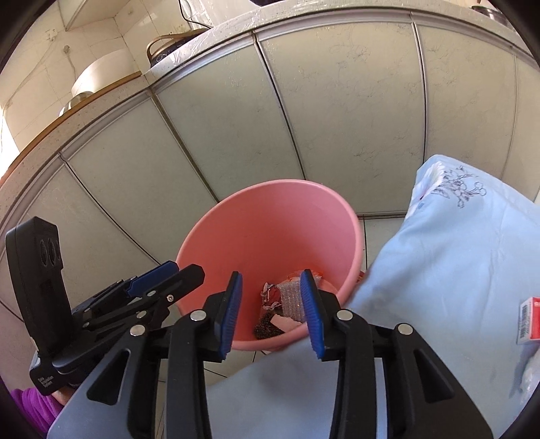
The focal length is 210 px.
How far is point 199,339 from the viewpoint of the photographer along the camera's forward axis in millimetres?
67

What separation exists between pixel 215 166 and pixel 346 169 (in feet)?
1.45

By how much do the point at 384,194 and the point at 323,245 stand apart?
450 mm

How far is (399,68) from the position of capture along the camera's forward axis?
0.32 meters

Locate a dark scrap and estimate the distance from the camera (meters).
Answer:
(269, 326), 0.326 meters

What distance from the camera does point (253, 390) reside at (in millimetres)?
123

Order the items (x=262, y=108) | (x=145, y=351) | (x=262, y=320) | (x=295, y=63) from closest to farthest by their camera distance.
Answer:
1. (x=145, y=351)
2. (x=262, y=320)
3. (x=295, y=63)
4. (x=262, y=108)

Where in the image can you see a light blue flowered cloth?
[456,254]

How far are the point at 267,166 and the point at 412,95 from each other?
49.5cm

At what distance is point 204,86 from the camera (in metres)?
0.48

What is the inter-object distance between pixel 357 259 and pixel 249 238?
7.90 inches

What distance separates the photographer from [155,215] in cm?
55.2

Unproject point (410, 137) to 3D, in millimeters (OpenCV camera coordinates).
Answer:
(387, -237, 446)

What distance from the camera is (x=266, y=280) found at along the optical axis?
0.40m

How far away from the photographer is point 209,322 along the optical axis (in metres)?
0.08

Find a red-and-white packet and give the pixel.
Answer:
[529,319]

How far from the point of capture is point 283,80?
43.2cm

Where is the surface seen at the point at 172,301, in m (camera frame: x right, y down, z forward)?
(-0.069, 0.056, 0.128)

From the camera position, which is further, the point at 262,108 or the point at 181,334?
the point at 262,108

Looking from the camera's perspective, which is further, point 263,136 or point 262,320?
point 263,136
